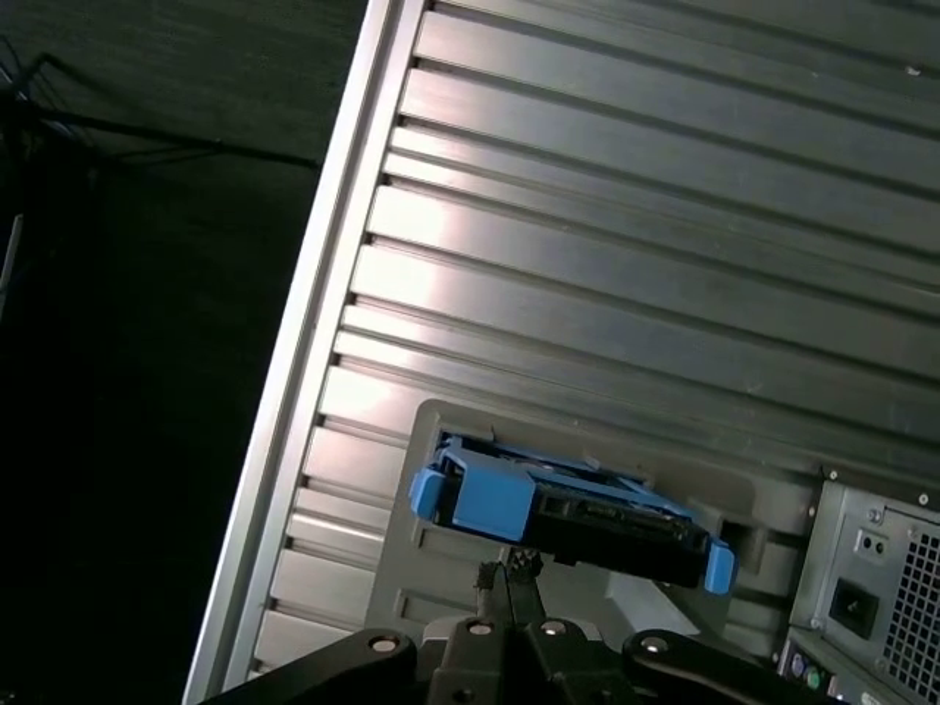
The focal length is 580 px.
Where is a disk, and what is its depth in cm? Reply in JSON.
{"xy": [580, 514], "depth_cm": 21.0}
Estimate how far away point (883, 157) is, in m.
0.37
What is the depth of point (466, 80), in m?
0.37
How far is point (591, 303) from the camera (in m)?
0.36
